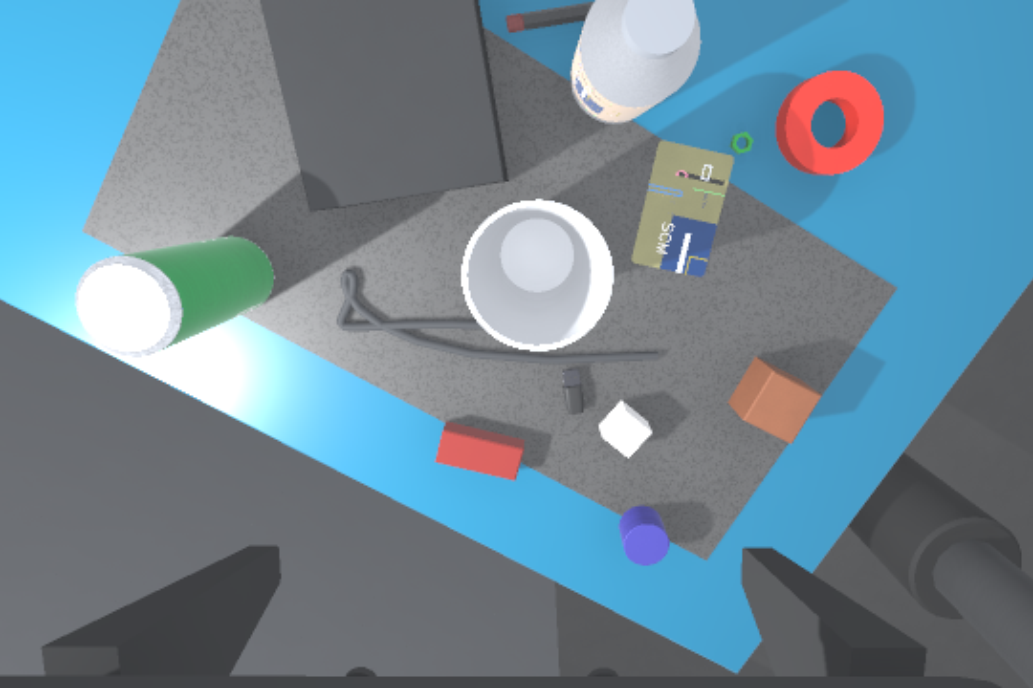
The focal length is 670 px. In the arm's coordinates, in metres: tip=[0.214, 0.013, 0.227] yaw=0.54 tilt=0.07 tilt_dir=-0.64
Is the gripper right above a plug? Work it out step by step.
Plug: at (572, 392)
Going straight down, the gripper lands at: (525, 340)
Offset right in the picture ~ 0.032 m
Offset up in the picture ~ -0.063 m
Picture right, in the arm's axes = (cos(yaw), sin(yaw)) = (cos(0.54), sin(0.54)) = (0.858, 0.514)
Picture up, in the arm's axes = (-sin(yaw), cos(yaw)) = (-0.514, 0.858)
Move = offset right * picture right + offset up * picture up = 0.032 * (0.858, 0.514) + (-0.063) * (-0.514, 0.858) = (0.060, -0.038) m
New position = tip + move = (0.214, 0.013) + (0.060, -0.038) = (0.274, -0.025) m
Length of the move = sqrt(0.060**2 + (-0.038)**2) = 0.071 m
Lined up (within 0.02 m)? 0.071 >= 0.02, so no
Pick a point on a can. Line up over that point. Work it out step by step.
Can: at (171, 293)
Going straight down, the gripper lands at: (525, 340)
Offset right in the picture ~ -0.180 m
Offset up in the picture ~ 0.031 m
Picture right, in the arm's axes = (cos(yaw), sin(yaw)) = (cos(0.54), sin(0.54)) = (0.858, 0.514)
Picture up, in the arm's axes = (-sin(yaw), cos(yaw)) = (-0.514, 0.858)
Move = offset right * picture right + offset up * picture up = -0.180 * (0.858, 0.514) + 0.031 * (-0.514, 0.858) = (-0.170, -0.066) m
New position = tip + move = (0.214, 0.013) + (-0.170, -0.066) = (0.044, -0.053) m
Length of the move = sqrt((-0.170)**2 + (-0.066)**2) = 0.182 m
Lined up before the move (within 0.02 m)? 0.182 >= 0.02, so no
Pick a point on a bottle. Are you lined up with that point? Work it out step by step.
Bottle: at (634, 56)
Going straight down, the gripper lands at: (525, 340)
Offset right in the picture ~ 0.052 m
Offset up in the picture ~ 0.143 m
Picture right, in the arm's axes = (cos(yaw), sin(yaw)) = (cos(0.54), sin(0.54)) = (0.858, 0.514)
Picture up, in the arm's axes = (-sin(yaw), cos(yaw)) = (-0.514, 0.858)
Move = offset right * picture right + offset up * picture up = 0.052 * (0.858, 0.514) + 0.143 * (-0.514, 0.858) = (-0.029, 0.149) m
New position = tip + move = (0.214, 0.013) + (-0.029, 0.149) = (0.185, 0.162) m
Length of the move = sqrt((-0.029)**2 + 0.149**2) = 0.152 m
Lined up (within 0.02 m)? 0.152 >= 0.02, so no
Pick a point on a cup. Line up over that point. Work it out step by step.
Cup: at (536, 276)
Going straight down, the gripper lands at: (525, 340)
Offset right in the picture ~ 0.006 m
Offset up in the picture ~ 0.022 m
Picture right, in the arm's axes = (cos(yaw), sin(yaw)) = (cos(0.54), sin(0.54)) = (0.858, 0.514)
Picture up, in the arm's axes = (-sin(yaw), cos(yaw)) = (-0.514, 0.858)
Move = offset right * picture right + offset up * picture up = 0.006 * (0.858, 0.514) + 0.022 * (-0.514, 0.858) = (-0.006, 0.022) m
New position = tip + move = (0.214, 0.013) + (-0.006, 0.022) = (0.208, 0.035) m
Length of the move = sqrt((-0.006)**2 + 0.022**2) = 0.023 m
Lined up before the move (within 0.02 m)? 0.023 >= 0.02, so no
